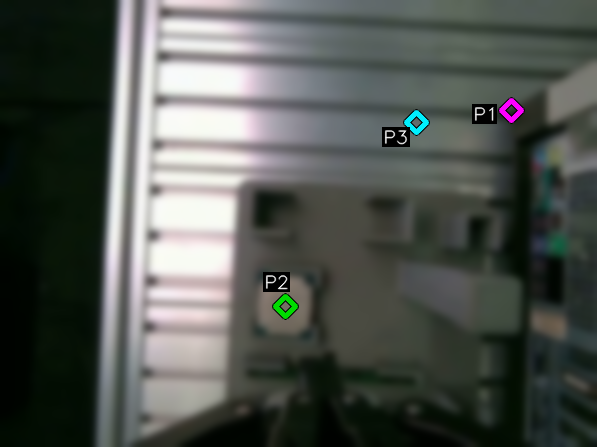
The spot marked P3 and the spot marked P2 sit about 0.198 m from each other.
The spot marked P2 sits 0.302 m from the camera.
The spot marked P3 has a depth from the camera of 0.330 m.
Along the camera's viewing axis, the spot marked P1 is 0.328 m out.
